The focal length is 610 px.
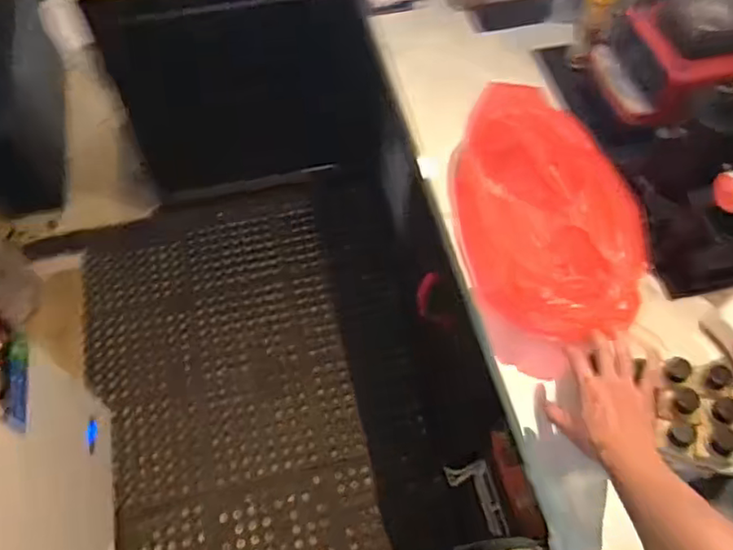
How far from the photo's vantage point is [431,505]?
153.0 cm

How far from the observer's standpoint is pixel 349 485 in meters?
1.538

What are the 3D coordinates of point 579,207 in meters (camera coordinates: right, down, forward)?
(0.320, -0.102, 0.917)

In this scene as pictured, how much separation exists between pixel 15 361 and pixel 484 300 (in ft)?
2.834

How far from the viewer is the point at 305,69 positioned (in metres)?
1.649

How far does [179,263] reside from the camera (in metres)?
1.842

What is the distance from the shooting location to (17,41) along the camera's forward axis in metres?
1.793

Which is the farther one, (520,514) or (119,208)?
(119,208)

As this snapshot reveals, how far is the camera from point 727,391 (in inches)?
31.89

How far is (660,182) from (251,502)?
1.186 metres

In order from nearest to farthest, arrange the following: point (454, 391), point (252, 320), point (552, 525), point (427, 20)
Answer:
point (552, 525) → point (427, 20) → point (454, 391) → point (252, 320)

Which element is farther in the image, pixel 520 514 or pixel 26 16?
pixel 26 16

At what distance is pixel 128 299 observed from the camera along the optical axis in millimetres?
1784

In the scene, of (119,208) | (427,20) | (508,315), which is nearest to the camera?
(508,315)

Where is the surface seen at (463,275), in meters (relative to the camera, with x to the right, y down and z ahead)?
(0.157, 0.000, 0.986)

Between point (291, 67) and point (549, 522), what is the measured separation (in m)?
1.305

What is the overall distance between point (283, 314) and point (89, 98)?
3.354 feet

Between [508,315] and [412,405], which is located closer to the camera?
[508,315]

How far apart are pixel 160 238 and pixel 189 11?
664mm

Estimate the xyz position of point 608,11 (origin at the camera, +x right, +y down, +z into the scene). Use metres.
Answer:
(0.453, -0.492, 1.143)

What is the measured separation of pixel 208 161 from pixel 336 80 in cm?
44.1

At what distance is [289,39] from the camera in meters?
1.606

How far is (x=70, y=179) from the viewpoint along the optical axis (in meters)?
2.112
